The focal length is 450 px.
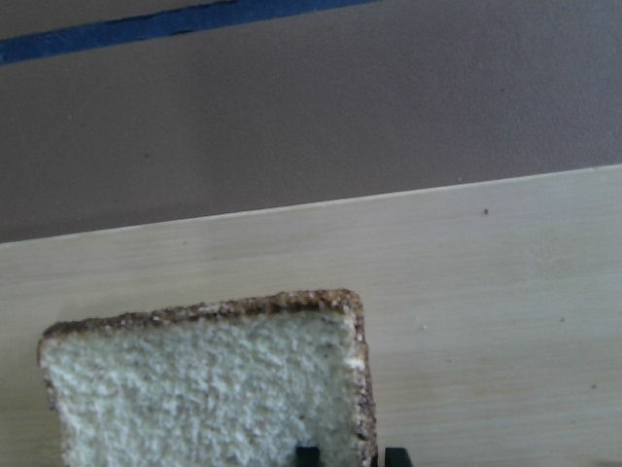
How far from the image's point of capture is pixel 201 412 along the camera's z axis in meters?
0.15

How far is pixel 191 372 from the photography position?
149 mm

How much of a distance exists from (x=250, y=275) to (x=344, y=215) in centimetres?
4.0

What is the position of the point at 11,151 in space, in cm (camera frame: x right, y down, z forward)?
(-12.3, -3.3, 18.3)

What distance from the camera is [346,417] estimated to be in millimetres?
145

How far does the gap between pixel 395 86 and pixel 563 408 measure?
0.416 ft

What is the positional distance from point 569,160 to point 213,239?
13.2 cm

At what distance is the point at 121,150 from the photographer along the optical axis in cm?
17.9

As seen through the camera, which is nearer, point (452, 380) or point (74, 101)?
point (452, 380)

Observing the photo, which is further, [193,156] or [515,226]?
[193,156]

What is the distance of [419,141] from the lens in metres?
0.17

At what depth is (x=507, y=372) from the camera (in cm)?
15.2

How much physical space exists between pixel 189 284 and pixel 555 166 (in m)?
0.14

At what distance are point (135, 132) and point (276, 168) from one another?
0.06 m

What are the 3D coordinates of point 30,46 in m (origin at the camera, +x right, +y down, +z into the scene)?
(-0.115, -0.076, 0.183)

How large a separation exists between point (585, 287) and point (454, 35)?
0.330ft

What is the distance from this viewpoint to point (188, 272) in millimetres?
162

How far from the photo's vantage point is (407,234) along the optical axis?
155 mm

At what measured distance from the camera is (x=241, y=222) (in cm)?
16.1

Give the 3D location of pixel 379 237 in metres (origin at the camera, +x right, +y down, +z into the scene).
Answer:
(0.023, 0.002, 0.156)
